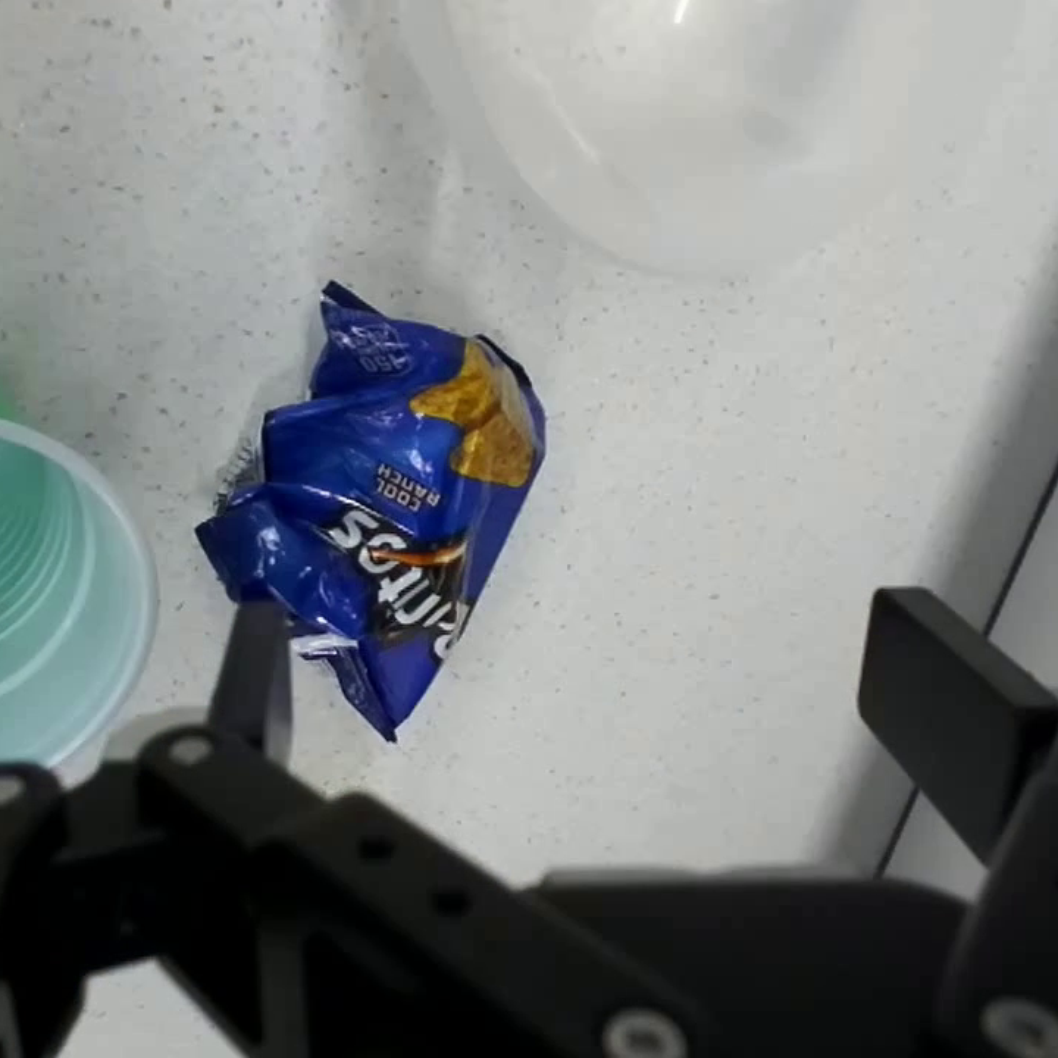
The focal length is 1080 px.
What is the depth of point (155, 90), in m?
0.295
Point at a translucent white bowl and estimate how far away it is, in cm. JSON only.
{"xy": [703, 127], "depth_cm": 37.0}
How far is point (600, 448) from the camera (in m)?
0.425
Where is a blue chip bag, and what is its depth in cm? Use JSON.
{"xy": [357, 531], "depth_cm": 32.3}
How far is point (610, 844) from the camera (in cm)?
55.2
